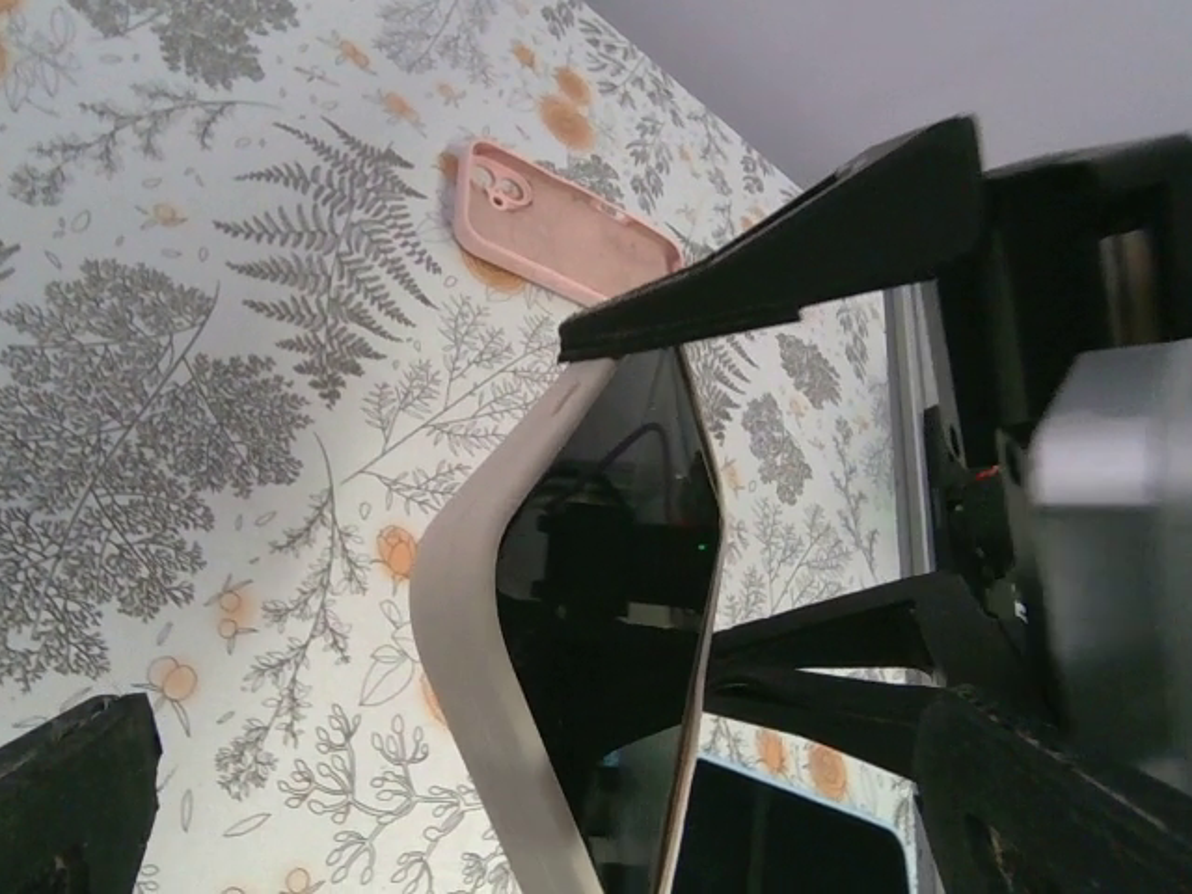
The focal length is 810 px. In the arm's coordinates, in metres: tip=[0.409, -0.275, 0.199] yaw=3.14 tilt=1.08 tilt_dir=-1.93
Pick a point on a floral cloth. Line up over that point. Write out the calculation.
Floral cloth: pixel (133, 358)
Spot straight below the gripper: (468, 756)
Offset right in the picture ≈ -0.049 m
Offset up in the picture ≈ 0.154 m
Picture right, in the arm's axes = (cos(yaw), sin(yaw)) = (cos(3.14), sin(3.14)) = (-1.000, 0.002)
Picture up, in the arm's axes = (-sin(yaw), cos(yaw)) = (-0.002, -1.000)
Move = offset right × picture right + offset up × picture up = -0.049 × (-1.000, 0.002) + 0.154 × (-0.002, -1.000) = (0.049, -0.154) m
Target = tip + move = (0.409, -0.275) + (0.049, -0.154) = (0.458, -0.429) m
Length of the move = √(0.049² + (-0.154)²) = 0.162 m
Lined up already (within 0.02 m)? 0.162 ≥ 0.02, so no
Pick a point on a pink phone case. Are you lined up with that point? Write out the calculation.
Pink phone case: pixel (539, 224)
Spot straight below the gripper: (468, 756)
Offset right in the picture ≈ 0.125 m
Offset up in the picture ≈ 0.311 m
Picture right, in the arm's axes = (cos(yaw), sin(yaw)) = (cos(3.14), sin(3.14)) = (-1.000, 0.002)
Picture up, in the arm's axes = (-sin(yaw), cos(yaw)) = (-0.002, -1.000)
Move = offset right × picture right + offset up × picture up = 0.125 × (-1.000, 0.002) + 0.311 × (-0.002, -1.000) = (-0.126, -0.311) m
Target = tip + move = (0.409, -0.275) + (-0.126, -0.311) = (0.283, -0.586) m
Length of the move = √((-0.126)² + (-0.311)²) = 0.336 m
Lined up (within 0.02 m)? 0.336 ≥ 0.02, so no
